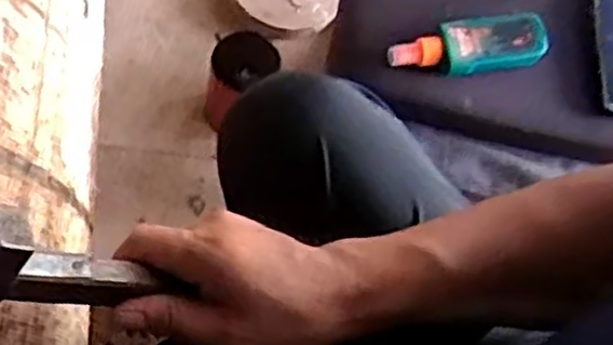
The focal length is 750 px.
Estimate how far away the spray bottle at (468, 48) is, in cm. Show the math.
Endpoints: (386, 56), (549, 39)
Physical size ≈ 16.5 cm
Size in the image = √((549 − 386)² + (56 − 39)²) = 164 px
Distance from the camera = focal length × physical size ÷ size in the image = 750 × 16.5 ÷ 164 = 75.5 cm
